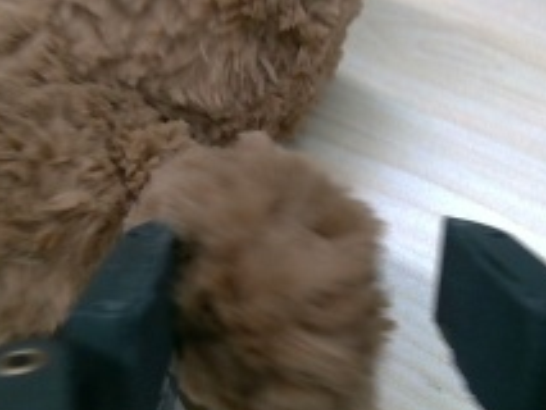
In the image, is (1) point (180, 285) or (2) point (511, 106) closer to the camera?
(1) point (180, 285)

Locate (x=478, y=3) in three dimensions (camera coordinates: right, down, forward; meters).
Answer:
(0.093, -0.091, 0.256)

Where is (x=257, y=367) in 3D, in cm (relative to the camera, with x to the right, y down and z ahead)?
(-0.3, 2.8, 9.4)

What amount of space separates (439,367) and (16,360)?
0.474 feet

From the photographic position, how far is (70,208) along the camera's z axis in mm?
152

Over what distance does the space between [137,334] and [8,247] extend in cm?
8.8

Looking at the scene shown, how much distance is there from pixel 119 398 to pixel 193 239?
0.038m

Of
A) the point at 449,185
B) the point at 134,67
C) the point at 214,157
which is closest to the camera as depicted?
the point at 214,157

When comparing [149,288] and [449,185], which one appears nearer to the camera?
[149,288]

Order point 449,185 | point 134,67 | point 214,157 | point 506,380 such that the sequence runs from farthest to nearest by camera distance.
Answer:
point 449,185, point 134,67, point 214,157, point 506,380

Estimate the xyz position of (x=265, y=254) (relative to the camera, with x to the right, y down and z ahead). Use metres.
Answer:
(-0.001, 0.009, 0.101)

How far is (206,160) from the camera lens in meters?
0.129

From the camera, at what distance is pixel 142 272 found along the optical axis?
0.084 meters

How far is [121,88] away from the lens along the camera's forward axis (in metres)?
0.170

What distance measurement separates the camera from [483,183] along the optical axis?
0.211 meters

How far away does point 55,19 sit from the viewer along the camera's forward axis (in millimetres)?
164

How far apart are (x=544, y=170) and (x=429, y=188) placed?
0.043 metres

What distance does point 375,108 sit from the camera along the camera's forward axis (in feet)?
0.766

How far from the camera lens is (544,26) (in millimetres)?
245

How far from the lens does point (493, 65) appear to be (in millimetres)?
238

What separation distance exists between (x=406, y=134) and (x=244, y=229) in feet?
0.449
